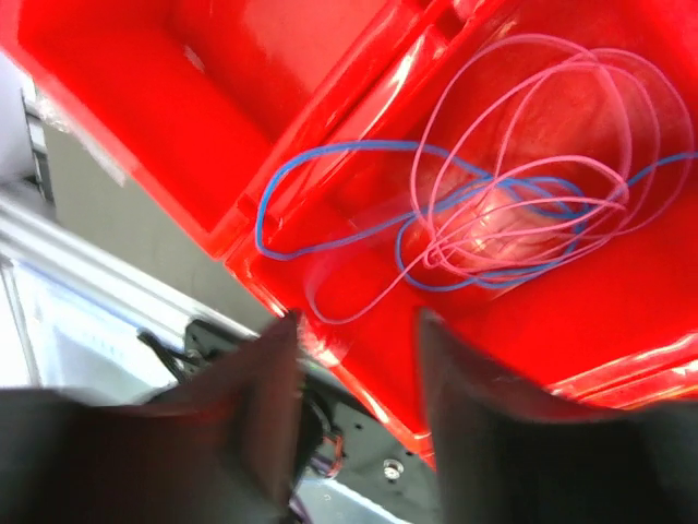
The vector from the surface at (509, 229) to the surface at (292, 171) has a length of 112 millimeters.
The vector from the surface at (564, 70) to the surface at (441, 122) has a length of 51 millimeters.
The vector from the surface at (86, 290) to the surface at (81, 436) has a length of 386 millimeters.
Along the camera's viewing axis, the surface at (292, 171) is 141 millimeters out.
